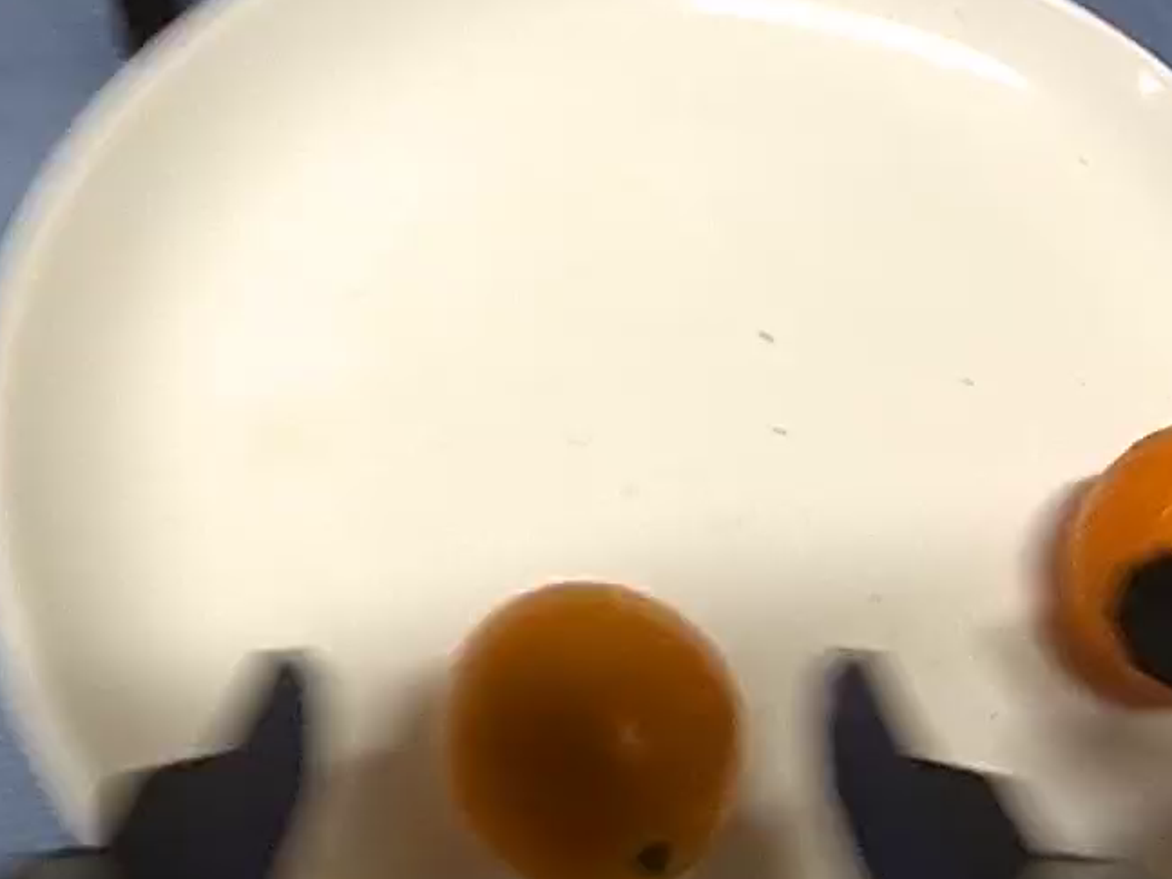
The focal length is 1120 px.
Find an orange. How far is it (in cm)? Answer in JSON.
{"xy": [587, 711], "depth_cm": 12.5}
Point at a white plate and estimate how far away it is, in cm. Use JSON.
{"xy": [729, 252], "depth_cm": 20.8}
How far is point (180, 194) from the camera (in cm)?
18.0
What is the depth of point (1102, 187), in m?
0.216
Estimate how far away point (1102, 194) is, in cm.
21.6
